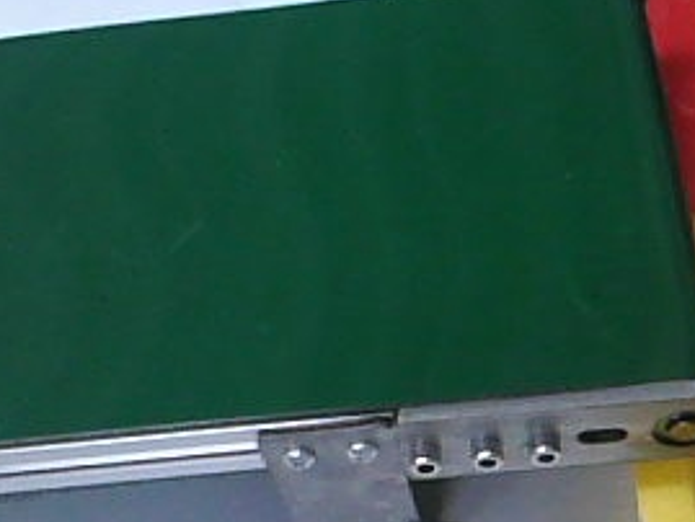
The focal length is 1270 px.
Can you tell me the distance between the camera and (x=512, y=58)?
14.37 inches

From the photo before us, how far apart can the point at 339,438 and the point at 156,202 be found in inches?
3.62

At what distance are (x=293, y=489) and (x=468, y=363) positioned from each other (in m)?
0.057

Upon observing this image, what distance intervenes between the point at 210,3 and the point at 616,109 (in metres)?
0.217

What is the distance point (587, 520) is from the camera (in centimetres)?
35.0

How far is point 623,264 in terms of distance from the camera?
0.313 meters

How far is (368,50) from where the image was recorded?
1.233ft

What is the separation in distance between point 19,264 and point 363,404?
4.22 inches

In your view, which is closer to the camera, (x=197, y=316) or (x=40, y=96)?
(x=197, y=316)

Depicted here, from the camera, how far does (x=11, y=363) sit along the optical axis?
32.5 cm

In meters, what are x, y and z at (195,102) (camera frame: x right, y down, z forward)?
(-0.044, -0.046, 0.374)

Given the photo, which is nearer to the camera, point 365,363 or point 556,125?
point 365,363

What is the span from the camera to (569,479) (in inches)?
14.12

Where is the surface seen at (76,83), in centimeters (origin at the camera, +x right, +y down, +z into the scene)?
(-8.1, -5.3, 38.7)

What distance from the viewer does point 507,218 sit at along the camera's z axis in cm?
32.9

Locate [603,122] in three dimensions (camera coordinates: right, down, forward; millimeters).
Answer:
(70, -38, 345)

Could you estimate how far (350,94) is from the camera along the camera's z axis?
14.41 inches

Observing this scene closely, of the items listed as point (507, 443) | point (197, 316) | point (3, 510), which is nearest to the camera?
point (507, 443)

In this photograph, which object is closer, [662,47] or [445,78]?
[445,78]

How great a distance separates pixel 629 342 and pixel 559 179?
0.181 feet

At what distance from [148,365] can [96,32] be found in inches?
5.08

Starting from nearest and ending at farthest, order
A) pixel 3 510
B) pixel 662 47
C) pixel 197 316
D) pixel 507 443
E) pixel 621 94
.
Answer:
pixel 507 443
pixel 197 316
pixel 621 94
pixel 3 510
pixel 662 47

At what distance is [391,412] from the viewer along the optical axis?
29.9cm
